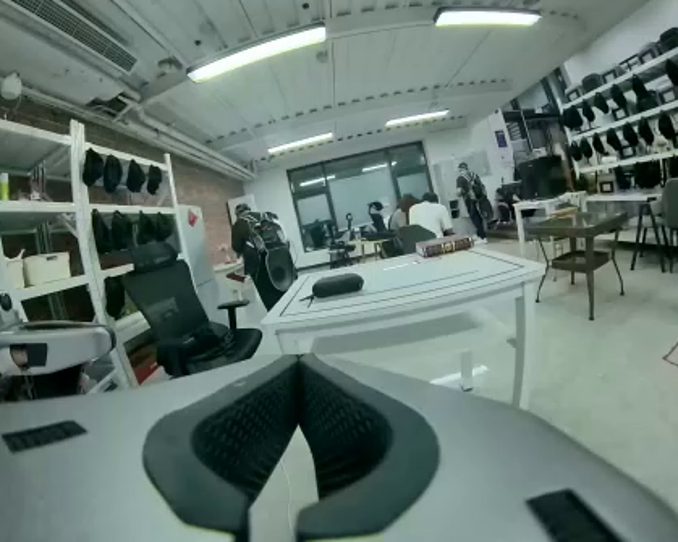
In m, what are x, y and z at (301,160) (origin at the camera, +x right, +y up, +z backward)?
(-0.743, 2.275, -4.683)

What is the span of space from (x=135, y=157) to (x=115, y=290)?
3.534 feet

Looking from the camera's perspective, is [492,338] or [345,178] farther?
[345,178]

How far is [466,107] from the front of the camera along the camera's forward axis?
420.9 centimetres

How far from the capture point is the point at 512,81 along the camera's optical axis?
3358 mm

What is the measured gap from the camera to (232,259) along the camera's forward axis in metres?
3.751

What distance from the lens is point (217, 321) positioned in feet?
8.246

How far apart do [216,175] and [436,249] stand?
14.692ft

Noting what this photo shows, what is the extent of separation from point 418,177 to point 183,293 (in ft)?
16.040

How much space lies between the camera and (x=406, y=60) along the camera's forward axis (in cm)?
250.6

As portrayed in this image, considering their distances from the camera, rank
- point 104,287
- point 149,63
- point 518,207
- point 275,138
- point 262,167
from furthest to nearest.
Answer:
point 262,167
point 275,138
point 518,207
point 149,63
point 104,287

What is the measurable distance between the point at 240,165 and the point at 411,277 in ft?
14.780

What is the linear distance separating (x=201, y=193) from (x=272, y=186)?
1.647m

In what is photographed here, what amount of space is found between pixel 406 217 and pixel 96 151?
331.8 cm

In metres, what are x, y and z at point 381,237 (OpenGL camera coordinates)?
(0.489, 0.385, -2.804)

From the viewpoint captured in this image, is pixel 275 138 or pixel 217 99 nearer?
pixel 217 99

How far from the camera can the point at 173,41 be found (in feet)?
4.081

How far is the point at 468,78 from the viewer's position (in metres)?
3.188

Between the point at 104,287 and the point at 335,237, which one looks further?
the point at 335,237

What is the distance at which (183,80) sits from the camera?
161.0cm

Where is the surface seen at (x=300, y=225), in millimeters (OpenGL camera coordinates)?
(-802, 938, -4969)

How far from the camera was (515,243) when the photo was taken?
375.4cm

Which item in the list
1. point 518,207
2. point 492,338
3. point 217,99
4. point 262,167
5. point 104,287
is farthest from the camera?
point 262,167
